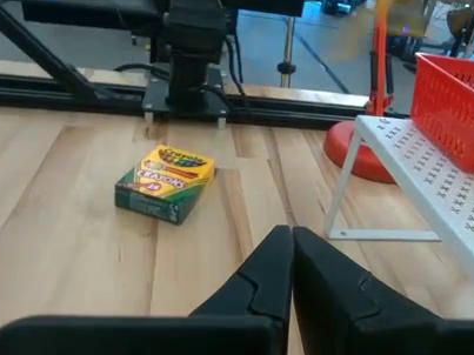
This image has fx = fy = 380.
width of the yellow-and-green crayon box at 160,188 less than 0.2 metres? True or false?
True.
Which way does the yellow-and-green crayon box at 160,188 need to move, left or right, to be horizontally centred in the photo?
Right.
